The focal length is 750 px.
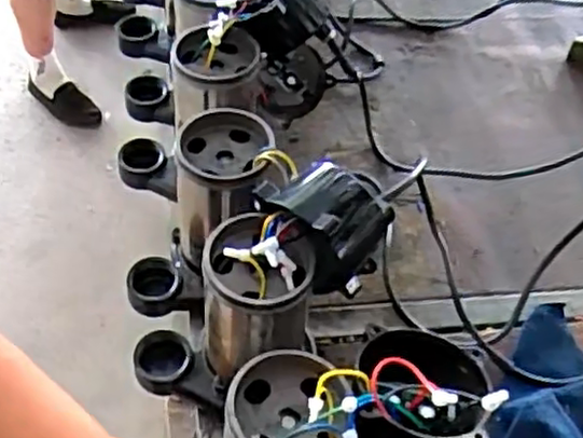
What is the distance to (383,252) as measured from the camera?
82.6cm

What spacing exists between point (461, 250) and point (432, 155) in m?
0.14

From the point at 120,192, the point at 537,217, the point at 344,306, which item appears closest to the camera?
the point at 344,306

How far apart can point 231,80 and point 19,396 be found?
0.43 metres

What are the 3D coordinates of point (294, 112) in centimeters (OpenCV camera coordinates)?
(0.2, -13.2, 93.3)

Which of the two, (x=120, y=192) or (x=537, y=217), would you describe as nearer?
(x=537, y=217)

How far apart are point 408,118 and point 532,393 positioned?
0.40 m

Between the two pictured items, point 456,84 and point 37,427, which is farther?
point 456,84

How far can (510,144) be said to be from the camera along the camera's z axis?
3.299 feet

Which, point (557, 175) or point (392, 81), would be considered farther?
point (392, 81)

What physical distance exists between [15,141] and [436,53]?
1.20 metres

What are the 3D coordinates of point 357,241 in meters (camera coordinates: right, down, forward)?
(0.052, 0.018, 0.621)

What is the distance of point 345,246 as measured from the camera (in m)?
0.62

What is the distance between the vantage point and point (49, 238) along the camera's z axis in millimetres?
1738

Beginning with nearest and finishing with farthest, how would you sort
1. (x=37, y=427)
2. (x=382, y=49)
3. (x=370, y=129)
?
(x=37, y=427), (x=370, y=129), (x=382, y=49)

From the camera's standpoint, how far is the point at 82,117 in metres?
1.93

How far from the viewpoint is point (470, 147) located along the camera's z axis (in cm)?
99.0

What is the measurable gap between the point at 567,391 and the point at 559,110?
1.405 feet

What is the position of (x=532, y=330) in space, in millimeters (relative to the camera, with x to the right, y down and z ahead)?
(241, 113, 784)

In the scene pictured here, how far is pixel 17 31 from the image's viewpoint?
1.91 metres

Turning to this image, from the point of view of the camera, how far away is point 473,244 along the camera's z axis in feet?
2.83

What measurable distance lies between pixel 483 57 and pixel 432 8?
110 mm

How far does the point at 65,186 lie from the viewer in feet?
5.92
